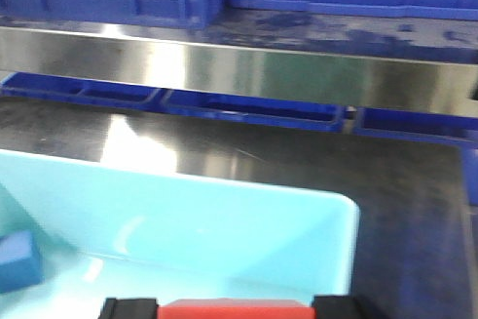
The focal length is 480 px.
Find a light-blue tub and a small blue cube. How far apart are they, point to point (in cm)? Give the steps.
Light-blue tub: pixel (121, 233), depth ≈ 41.1 cm
Small blue cube: pixel (13, 259), depth ≈ 38.6 cm
Gap in the image plane ≈ 8.2 cm
Depth gap = 41.1 - 38.6 = 2.5 cm
Distance = √(gap in the image plane² + depth gap²) = √(8.2² + 2.5²) = 8.6 cm
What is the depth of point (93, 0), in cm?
61.6
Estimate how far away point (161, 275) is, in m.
0.41
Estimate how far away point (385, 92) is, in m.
0.52
